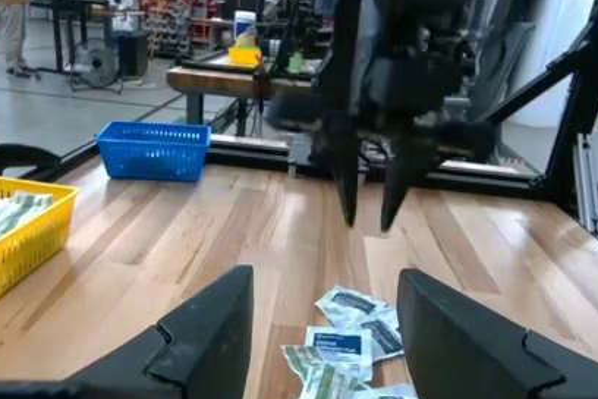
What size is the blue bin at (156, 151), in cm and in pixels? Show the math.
True size: about 14.3 cm
Opposite edges: (99, 149), (205, 153)
Size in pixels = sqrt((205 - 99)^2 + (153 - 149)^2) = 106 px
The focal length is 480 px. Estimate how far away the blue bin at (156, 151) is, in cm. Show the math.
Distance from the camera = focal length * true size / size in pixels = 480 * 14.3 / 106 = 64.8 cm
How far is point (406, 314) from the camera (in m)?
0.100
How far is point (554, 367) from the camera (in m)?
0.063
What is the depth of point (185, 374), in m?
0.060
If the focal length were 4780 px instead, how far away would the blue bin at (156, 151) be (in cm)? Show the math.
Distance from the camera = focal length * true size / size in pixels = 4780 * 14.3 / 106 = 644.8 cm
